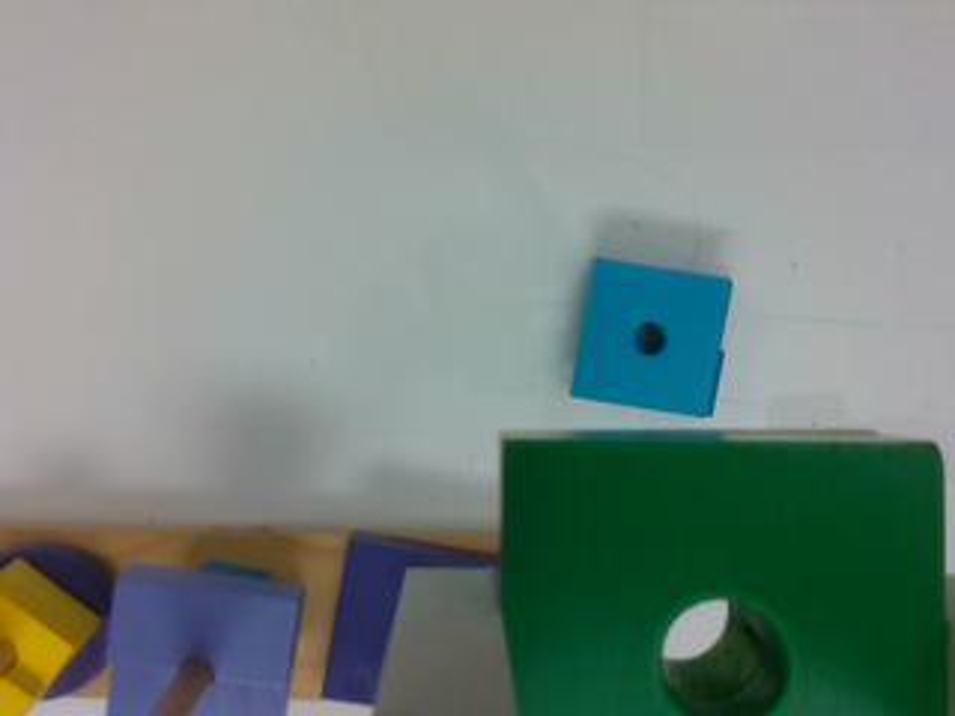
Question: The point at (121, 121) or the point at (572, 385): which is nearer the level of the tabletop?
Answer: The point at (121, 121)

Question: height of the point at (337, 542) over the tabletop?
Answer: Roughly 19mm

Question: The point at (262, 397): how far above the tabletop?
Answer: Roughly 0mm

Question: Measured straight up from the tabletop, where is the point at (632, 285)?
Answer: Roughly 25mm

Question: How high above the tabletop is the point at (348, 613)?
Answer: Roughly 34mm

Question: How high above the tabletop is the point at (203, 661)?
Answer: Roughly 92mm

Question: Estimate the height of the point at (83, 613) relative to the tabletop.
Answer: Roughly 51mm

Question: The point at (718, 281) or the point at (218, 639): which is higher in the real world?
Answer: The point at (218, 639)

